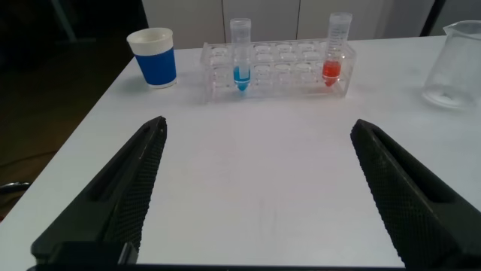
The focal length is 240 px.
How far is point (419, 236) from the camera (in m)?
0.073
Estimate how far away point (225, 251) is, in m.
0.223
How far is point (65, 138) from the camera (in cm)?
159.1
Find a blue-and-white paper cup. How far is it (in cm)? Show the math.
Pixel: (154, 66)
Endpoints: (149, 29), (154, 87)
Size in pixels = √((154 - 149)² + (87 - 29)²) = 58 px
Physical size ≈ 10.6 cm
Distance = focal length × physical size / size in pixels = 240 × 10.6 / 58 = 43.9 cm
